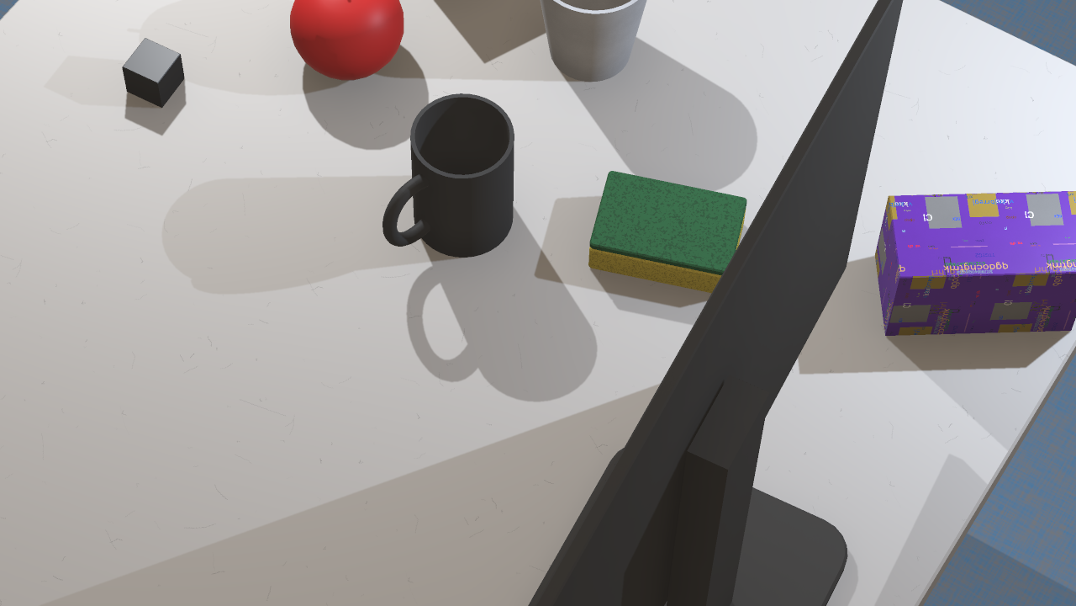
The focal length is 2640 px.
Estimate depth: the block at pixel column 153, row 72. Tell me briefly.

Approximately 1.89 m.

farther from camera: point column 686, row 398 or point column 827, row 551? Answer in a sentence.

The more distant is point column 827, row 551.

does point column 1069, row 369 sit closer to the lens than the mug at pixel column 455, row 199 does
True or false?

false

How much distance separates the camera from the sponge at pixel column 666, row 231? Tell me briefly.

Looks like 1.83 m.

